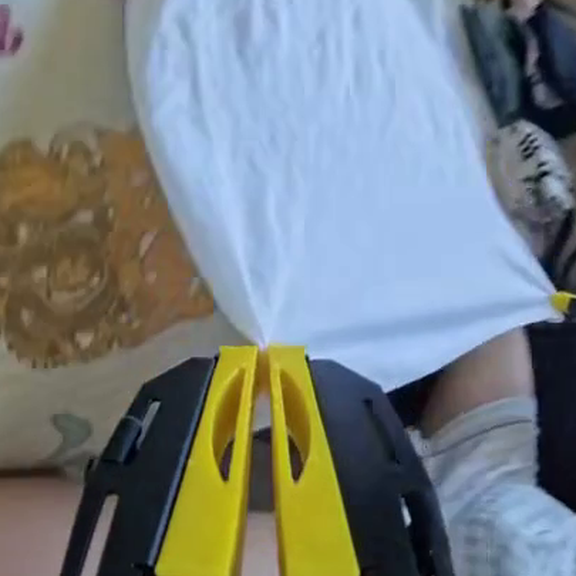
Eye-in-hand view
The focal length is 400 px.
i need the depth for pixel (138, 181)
27.0cm
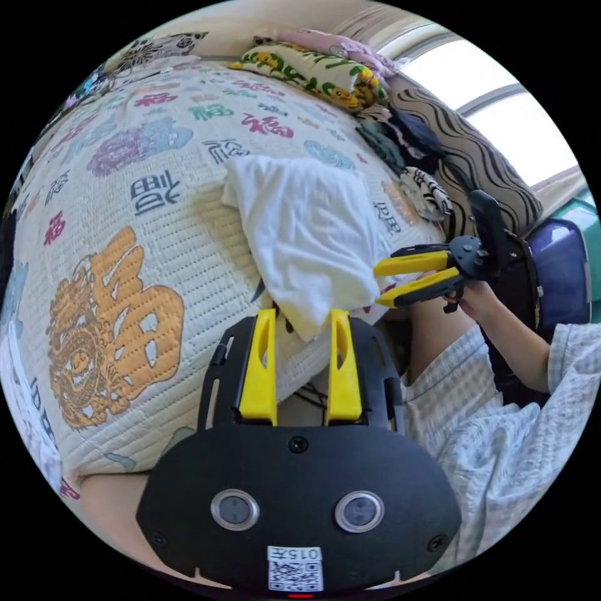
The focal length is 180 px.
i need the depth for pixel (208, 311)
14.5cm
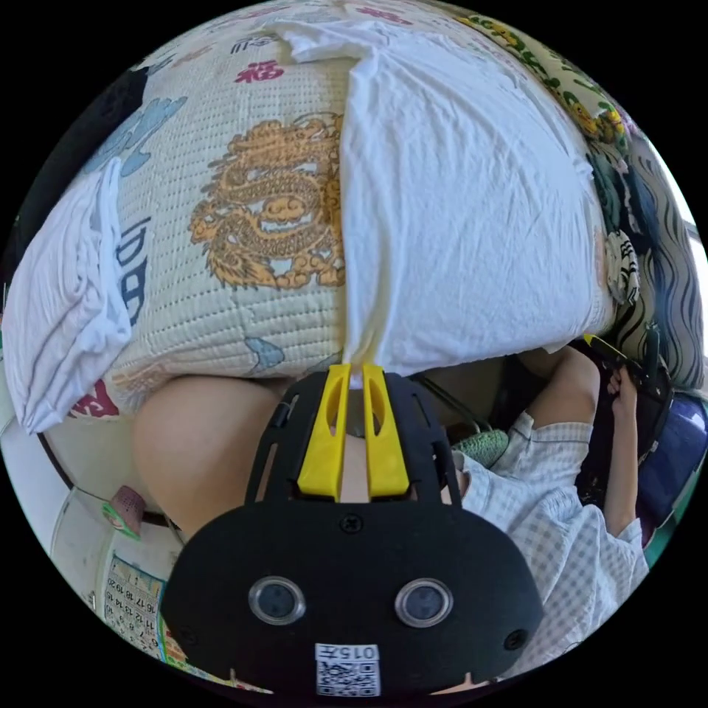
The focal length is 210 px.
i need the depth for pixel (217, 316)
10.9cm
